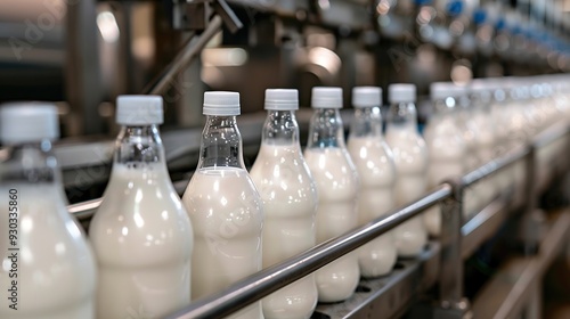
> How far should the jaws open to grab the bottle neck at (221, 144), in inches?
About 1.4 inches
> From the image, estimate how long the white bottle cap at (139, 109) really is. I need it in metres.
About 0.036 metres
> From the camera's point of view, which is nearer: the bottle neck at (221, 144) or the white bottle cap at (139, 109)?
The white bottle cap
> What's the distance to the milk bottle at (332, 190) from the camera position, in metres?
About 1.050 metres
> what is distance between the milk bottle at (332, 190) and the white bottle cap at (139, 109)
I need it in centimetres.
About 33.1 centimetres
